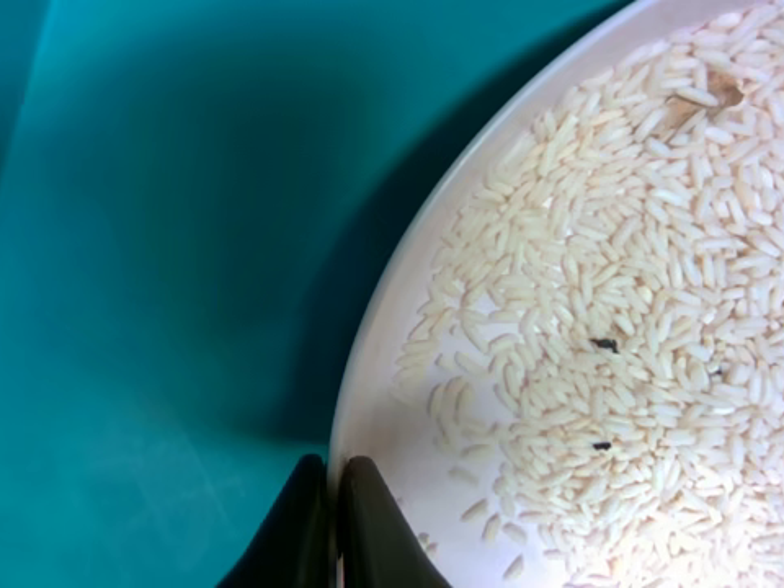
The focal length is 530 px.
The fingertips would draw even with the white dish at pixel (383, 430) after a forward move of 0.01 meters.
